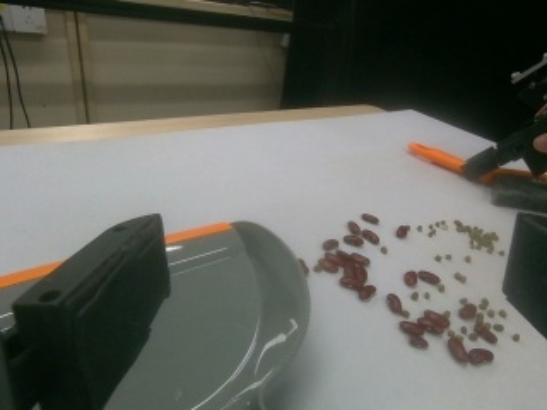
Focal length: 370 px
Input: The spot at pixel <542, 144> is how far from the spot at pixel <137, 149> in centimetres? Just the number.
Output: 41.7
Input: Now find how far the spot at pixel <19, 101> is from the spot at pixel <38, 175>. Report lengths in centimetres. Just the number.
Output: 115.0
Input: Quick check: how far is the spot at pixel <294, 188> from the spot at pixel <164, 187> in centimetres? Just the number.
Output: 11.9
